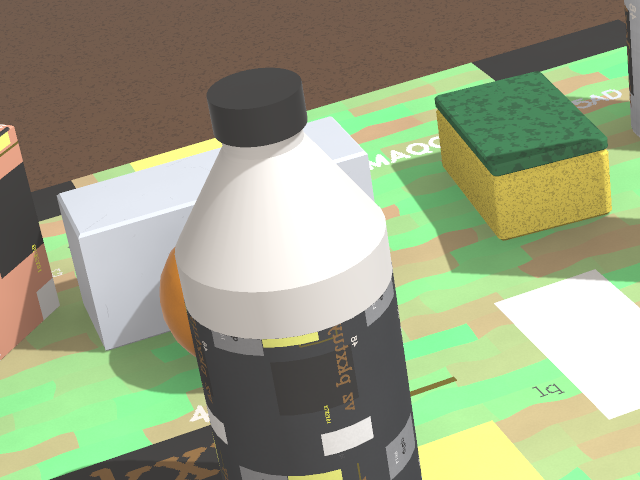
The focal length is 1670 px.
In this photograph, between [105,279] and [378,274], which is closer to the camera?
[378,274]

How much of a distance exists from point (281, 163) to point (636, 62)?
13.21 inches

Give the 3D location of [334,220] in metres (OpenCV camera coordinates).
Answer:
(0.005, -0.006, 0.523)

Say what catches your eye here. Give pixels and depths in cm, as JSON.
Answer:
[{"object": "bottle", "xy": [292, 300], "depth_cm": 51.8}]

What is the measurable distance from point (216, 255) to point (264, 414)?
56mm

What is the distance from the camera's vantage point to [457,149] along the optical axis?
796 millimetres

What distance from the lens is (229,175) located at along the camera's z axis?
0.522m

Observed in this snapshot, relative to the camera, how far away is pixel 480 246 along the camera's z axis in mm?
763

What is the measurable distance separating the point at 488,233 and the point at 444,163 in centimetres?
6.7

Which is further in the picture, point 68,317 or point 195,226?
point 68,317

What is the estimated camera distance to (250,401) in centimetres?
54.1

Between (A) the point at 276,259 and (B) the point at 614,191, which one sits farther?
(B) the point at 614,191

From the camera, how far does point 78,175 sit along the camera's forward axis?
101.76 inches

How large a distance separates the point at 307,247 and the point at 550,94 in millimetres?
312

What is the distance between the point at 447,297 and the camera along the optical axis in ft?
2.392

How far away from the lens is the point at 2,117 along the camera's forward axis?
282.1cm

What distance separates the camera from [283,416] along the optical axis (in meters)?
0.540

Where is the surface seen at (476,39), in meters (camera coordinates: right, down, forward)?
(0.264, -0.338, 2.823)
